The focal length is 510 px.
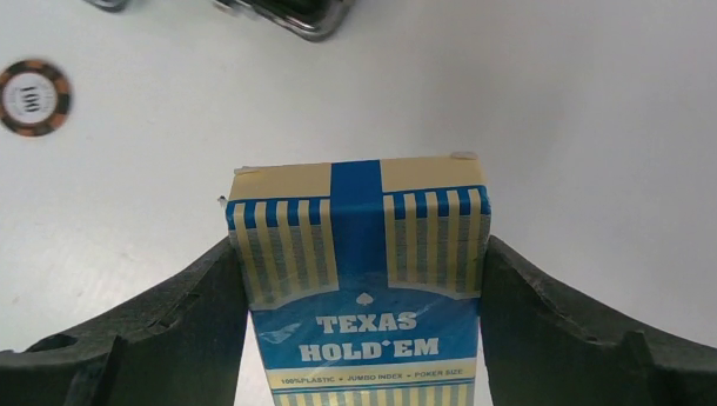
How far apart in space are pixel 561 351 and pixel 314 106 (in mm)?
208

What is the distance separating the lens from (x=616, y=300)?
27.0 centimetres

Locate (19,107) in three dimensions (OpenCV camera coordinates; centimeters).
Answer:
(-17.8, -5.0, 26.7)

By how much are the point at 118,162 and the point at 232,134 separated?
0.062m

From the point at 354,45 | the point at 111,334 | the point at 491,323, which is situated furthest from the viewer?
the point at 354,45

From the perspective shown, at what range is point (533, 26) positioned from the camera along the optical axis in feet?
0.860

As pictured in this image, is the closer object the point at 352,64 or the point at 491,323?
the point at 491,323

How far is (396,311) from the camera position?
14.0 centimetres

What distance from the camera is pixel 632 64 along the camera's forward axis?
262mm

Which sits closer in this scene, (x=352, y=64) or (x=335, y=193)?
(x=335, y=193)

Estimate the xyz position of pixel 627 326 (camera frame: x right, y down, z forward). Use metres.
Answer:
(0.045, 0.021, 0.083)

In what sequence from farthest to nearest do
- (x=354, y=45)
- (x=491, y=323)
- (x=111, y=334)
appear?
(x=354, y=45) > (x=491, y=323) > (x=111, y=334)

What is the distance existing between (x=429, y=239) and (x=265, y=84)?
171mm

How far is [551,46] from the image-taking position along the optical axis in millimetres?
263

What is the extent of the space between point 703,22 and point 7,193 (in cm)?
38.1

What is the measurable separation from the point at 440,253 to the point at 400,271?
11 mm

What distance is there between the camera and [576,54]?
263 millimetres

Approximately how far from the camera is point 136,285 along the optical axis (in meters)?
0.273

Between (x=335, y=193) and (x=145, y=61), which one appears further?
(x=145, y=61)

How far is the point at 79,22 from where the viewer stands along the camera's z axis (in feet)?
0.869

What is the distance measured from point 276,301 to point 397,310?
1.30 inches

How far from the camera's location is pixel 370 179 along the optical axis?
128 millimetres

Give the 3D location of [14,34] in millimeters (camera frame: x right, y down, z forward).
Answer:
(-180, -88, 265)
